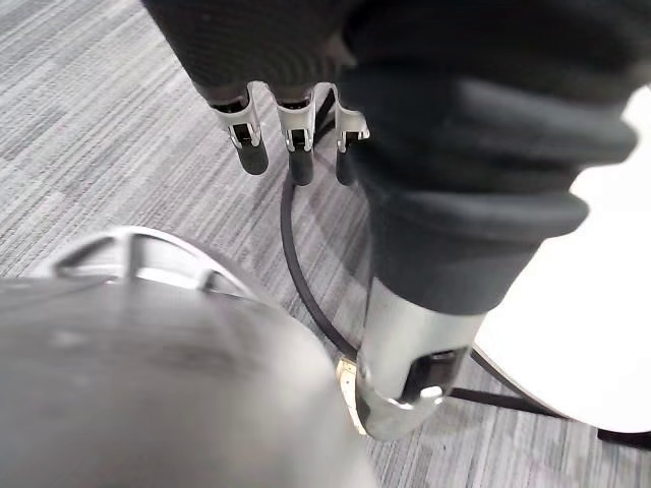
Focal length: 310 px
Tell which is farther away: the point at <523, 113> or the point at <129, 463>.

The point at <129, 463>

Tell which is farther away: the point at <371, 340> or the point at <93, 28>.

The point at <93, 28>

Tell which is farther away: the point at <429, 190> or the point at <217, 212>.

The point at <217, 212>

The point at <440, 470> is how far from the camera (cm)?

61.2cm

